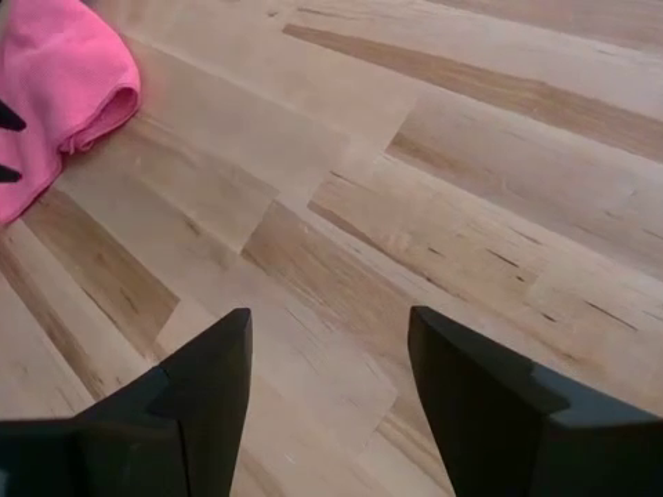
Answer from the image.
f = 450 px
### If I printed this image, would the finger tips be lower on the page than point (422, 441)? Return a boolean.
False

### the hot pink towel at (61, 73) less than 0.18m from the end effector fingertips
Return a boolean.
False

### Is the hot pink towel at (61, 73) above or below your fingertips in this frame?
Above

